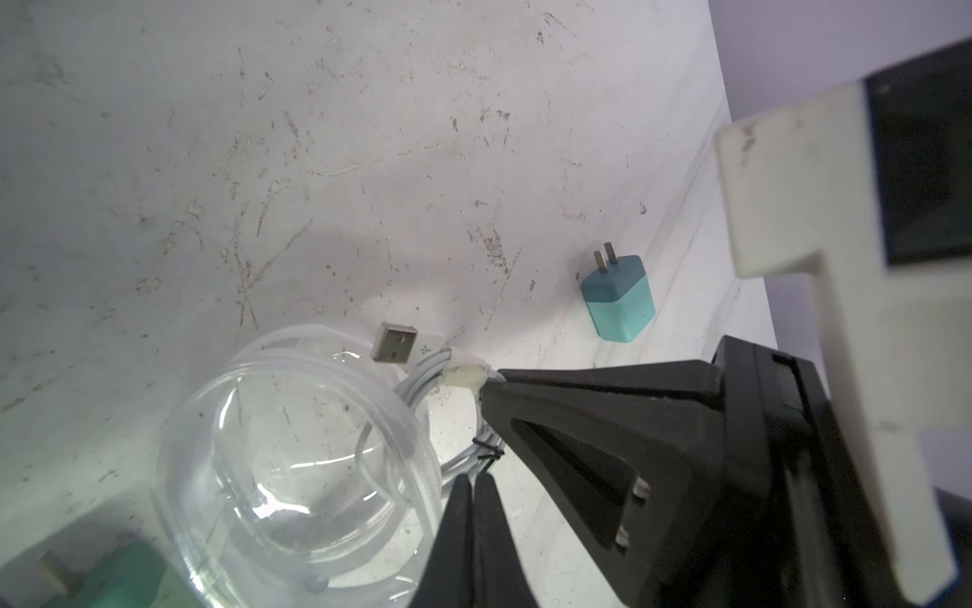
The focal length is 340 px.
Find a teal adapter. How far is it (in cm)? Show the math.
Location: (615, 290)
Endpoints: (585, 302), (647, 283)
Span in pixels = sqrt((647 - 585)^2 + (302 - 283)^2) = 65 px
Real span ≈ 4.4 cm
Depth = focal length * real span / span in pixels = 340 * 4.4 / 65 = 23.0 cm
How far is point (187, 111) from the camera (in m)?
0.133
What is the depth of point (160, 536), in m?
0.127
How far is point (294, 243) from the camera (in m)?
0.152
